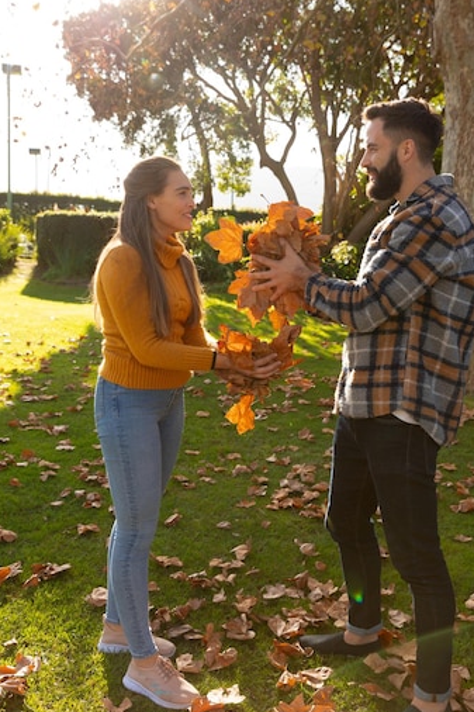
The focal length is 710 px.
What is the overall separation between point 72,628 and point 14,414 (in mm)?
4266

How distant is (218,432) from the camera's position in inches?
295

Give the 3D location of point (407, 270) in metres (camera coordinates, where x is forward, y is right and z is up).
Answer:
(2.67, 0.65, 0.32)

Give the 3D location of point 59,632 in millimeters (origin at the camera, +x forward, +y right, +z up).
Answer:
(3894, -957, -1493)

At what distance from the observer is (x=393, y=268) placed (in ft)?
8.81

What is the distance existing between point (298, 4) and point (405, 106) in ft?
60.3

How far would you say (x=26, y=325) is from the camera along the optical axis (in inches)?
499

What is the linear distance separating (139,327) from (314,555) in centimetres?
252

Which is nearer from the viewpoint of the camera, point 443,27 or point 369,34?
point 443,27

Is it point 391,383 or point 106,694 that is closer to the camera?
point 391,383

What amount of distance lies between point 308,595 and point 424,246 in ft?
8.18

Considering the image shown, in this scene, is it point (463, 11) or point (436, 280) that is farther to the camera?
point (463, 11)

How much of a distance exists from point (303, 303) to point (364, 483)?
941 millimetres

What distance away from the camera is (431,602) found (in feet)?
9.65

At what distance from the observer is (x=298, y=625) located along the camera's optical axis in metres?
3.94

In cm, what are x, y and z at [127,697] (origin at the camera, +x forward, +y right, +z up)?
(335, -51, -159)

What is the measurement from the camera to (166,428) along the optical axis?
3362mm

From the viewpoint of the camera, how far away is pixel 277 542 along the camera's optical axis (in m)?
5.01

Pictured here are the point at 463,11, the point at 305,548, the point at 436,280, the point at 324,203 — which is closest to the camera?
the point at 436,280

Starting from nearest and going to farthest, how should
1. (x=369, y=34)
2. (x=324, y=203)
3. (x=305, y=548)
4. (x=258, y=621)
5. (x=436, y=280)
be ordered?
(x=436, y=280), (x=258, y=621), (x=305, y=548), (x=369, y=34), (x=324, y=203)

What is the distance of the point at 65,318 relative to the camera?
1350cm

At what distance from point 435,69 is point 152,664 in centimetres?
1823

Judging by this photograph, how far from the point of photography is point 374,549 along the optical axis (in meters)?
3.55
